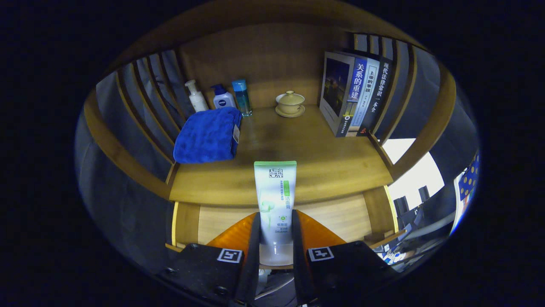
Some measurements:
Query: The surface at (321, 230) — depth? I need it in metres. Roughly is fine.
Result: 0.09
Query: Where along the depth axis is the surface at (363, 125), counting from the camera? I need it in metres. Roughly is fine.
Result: 0.33
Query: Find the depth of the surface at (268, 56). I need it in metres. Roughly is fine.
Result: 0.32
